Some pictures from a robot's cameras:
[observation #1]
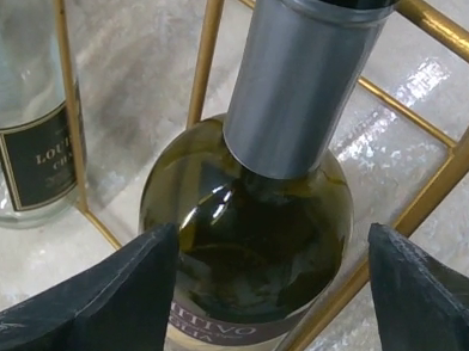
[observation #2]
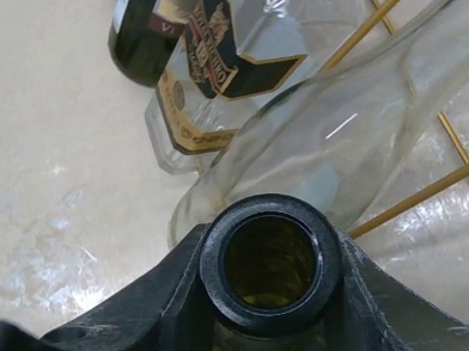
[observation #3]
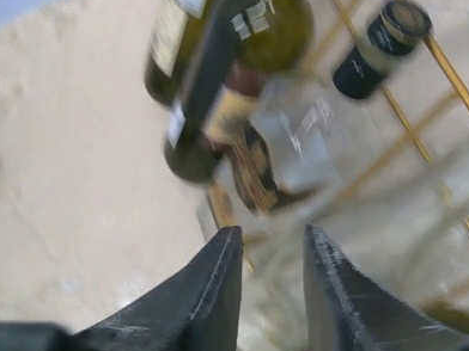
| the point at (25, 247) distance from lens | 0.589 m |
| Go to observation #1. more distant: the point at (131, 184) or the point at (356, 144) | The point at (131, 184) |
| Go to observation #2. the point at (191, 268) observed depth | 0.113 m |
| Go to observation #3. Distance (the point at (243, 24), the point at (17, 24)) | 0.447 m |
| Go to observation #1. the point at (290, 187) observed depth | 0.146 m |
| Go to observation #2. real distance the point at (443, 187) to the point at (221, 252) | 0.148 m |
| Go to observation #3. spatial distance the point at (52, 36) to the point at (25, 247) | 0.258 m |
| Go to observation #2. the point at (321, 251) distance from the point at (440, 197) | 0.290 m |
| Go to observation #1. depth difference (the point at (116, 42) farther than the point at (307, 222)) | 0.232 m |
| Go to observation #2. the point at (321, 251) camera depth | 0.116 m |
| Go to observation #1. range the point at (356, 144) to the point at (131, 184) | 0.161 m |
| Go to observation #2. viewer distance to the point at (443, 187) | 0.228 m |
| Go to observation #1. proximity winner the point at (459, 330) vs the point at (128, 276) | The point at (459, 330) |
